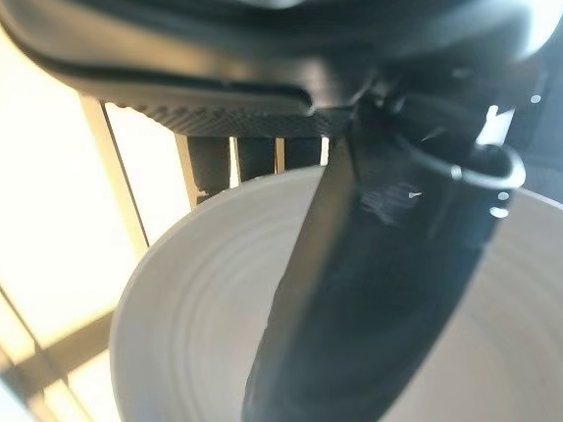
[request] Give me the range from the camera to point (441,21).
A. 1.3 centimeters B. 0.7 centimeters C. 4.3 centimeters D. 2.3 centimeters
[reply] C.
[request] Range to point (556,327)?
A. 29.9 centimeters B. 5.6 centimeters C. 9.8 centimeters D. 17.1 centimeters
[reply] C.
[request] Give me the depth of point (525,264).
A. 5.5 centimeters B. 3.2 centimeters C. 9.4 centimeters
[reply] C.
